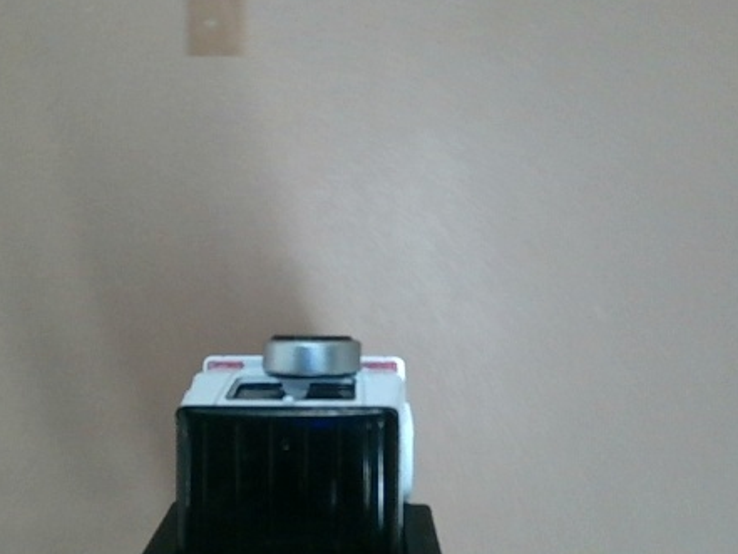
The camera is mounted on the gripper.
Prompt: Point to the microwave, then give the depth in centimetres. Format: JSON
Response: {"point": null, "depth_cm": null}

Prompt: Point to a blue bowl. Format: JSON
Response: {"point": null}

